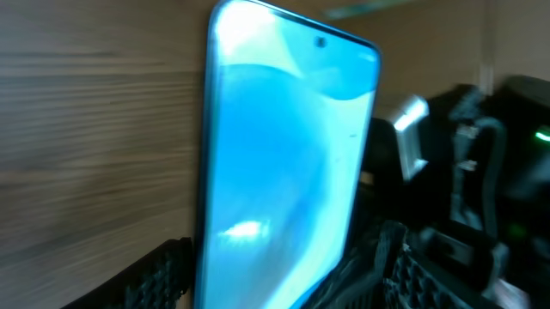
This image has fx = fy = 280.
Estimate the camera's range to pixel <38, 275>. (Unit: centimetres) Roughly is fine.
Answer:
26
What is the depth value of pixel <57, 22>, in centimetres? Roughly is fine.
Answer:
27
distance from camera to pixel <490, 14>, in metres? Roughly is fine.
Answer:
0.76
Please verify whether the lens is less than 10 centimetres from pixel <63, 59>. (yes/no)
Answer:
No
